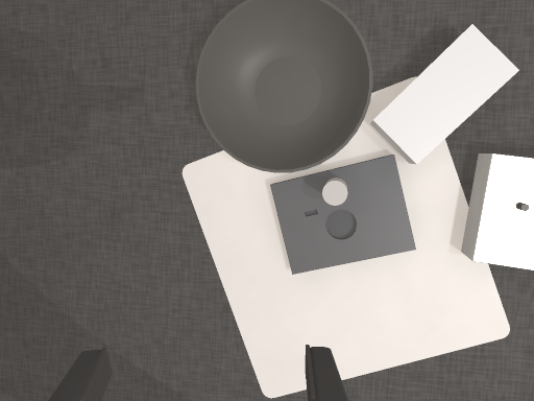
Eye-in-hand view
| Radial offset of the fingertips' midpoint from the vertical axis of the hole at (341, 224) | 1.5 in |
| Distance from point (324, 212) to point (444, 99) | 6.3 in |
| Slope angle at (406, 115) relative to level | 0 degrees |
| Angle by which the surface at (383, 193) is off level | 0 degrees |
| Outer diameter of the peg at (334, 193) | 0.9 in |
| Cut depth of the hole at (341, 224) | 0.4 in |
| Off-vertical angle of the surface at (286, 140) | 52 degrees |
